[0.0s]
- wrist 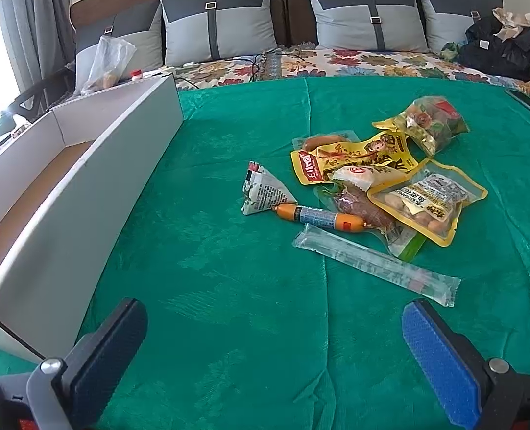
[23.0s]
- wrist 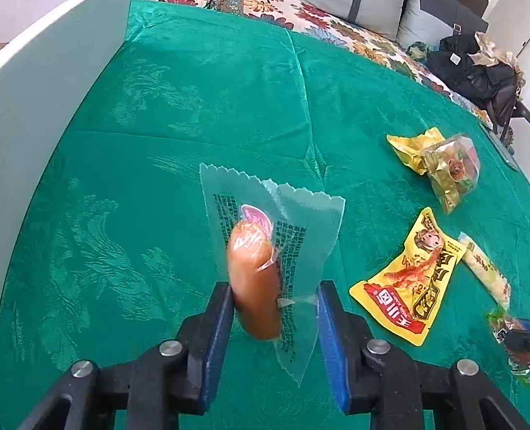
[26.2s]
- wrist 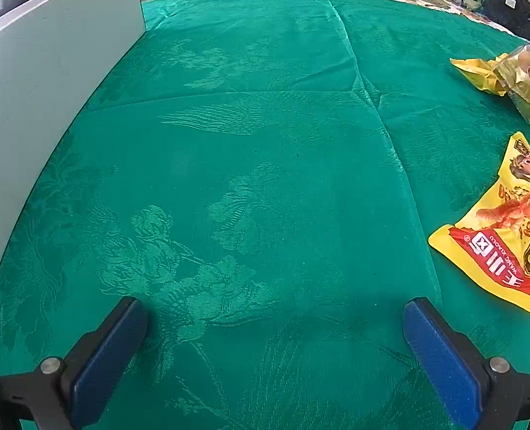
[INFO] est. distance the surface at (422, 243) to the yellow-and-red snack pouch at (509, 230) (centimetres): 5.2
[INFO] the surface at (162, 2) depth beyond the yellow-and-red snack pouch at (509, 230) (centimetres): 29.1
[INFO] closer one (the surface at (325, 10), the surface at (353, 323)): surface at (353, 323)
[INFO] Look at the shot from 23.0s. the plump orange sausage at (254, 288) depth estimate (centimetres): 10.4
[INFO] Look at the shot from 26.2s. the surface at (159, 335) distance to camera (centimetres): 10.8
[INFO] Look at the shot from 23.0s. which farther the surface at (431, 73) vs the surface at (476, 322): surface at (431, 73)
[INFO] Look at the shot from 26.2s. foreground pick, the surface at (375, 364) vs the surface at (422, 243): surface at (375, 364)
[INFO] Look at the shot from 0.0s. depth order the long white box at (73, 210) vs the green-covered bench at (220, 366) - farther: long white box
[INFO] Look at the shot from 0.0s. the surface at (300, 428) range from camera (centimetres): 15.9
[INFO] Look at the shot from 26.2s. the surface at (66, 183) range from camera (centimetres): 15.8
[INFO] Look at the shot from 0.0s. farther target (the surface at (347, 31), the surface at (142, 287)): surface at (347, 31)
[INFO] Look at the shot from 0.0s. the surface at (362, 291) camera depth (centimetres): 23.4
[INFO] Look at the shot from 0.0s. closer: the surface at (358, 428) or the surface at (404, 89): surface at (358, 428)
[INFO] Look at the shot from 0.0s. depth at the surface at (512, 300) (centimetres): 19.2
